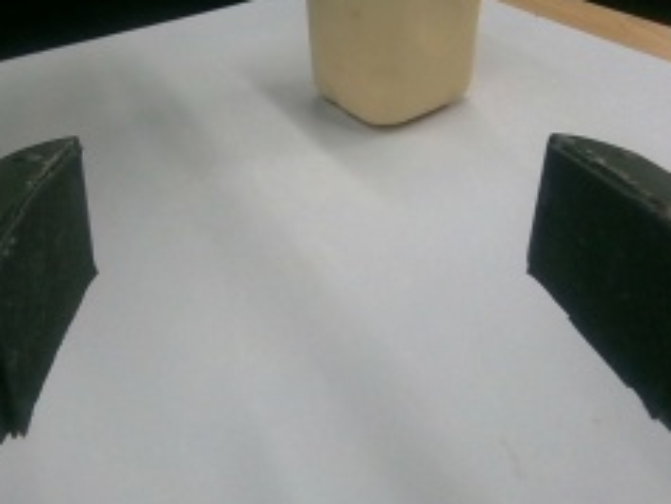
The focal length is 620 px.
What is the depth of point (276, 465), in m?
0.207
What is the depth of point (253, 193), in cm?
34.1
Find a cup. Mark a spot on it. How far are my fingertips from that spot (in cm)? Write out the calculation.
Where the fingertips would meet: pixel (316, 239), depth ≈ 11.2 cm
Cup: pixel (397, 9), depth ≈ 32.8 cm
Forward = object depth - fingertip depth = 32.8 - 11.2 = 21.6 cm
Right of the fingertips ≈ 6.1 cm
Down from the fingertips ≈ -10.7 cm
Total distance = sqrt(forward^2 + right^2 + down^2) = sqrt(21.6^2 + 6.1^2 + (-10.7)^2) = 24.9 cm
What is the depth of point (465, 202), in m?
0.315
